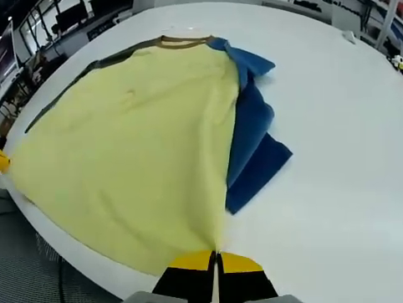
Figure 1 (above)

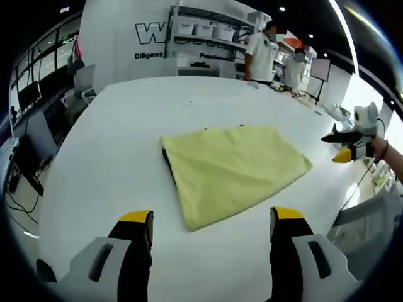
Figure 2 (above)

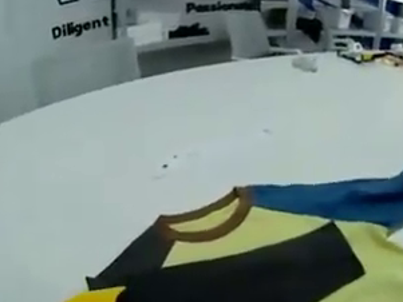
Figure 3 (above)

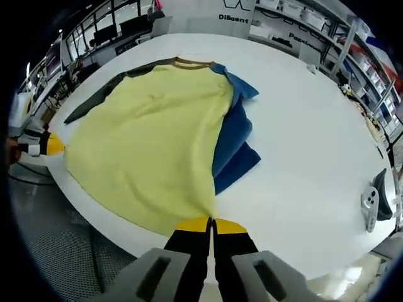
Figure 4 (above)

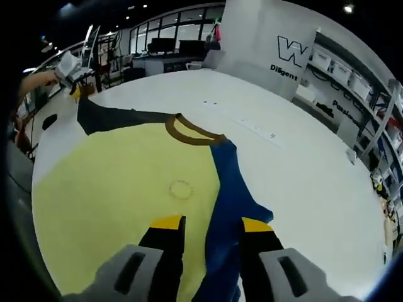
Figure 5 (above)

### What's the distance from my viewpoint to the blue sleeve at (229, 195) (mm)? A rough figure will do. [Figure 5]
173 mm

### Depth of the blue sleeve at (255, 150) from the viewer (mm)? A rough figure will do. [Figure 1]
161 mm

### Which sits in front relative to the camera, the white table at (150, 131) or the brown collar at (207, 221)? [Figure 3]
the brown collar

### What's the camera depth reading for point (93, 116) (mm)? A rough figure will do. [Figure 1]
222 mm

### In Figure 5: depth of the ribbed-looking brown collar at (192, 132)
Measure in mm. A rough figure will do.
266 mm

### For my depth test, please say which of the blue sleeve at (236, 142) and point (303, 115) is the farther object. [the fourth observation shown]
point (303, 115)

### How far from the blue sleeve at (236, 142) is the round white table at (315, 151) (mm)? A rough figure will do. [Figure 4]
178 mm

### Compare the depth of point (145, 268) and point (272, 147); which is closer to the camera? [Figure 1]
point (145, 268)

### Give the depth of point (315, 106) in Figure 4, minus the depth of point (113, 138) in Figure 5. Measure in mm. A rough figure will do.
62 mm

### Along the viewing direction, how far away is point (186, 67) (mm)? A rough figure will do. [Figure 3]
2287 mm

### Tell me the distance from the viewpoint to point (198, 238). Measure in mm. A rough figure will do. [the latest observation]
133 mm

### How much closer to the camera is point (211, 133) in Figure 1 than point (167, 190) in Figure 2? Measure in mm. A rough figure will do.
36 mm

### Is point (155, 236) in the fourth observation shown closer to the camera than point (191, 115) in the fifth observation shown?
yes

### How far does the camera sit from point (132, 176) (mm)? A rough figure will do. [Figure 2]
217 mm

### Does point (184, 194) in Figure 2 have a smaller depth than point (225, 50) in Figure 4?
yes

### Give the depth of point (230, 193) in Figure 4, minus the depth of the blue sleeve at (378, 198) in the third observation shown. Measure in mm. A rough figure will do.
-190 mm

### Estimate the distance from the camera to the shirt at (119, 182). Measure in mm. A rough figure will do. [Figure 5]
163 mm

